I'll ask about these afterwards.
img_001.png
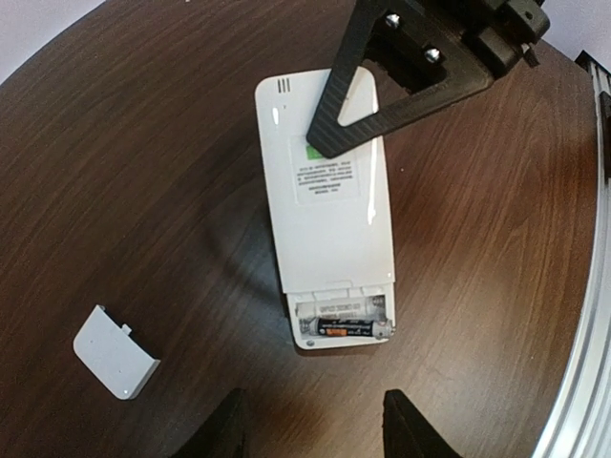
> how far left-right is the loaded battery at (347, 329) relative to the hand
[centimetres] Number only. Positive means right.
1.5
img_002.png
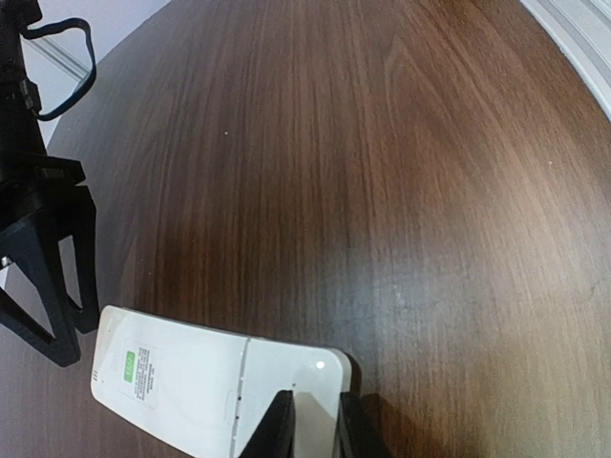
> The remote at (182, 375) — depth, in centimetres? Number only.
11.6
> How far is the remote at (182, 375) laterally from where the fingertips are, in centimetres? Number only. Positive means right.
-5.5
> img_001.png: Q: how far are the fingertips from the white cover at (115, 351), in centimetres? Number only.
13.8
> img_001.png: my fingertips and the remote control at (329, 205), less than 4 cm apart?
No.
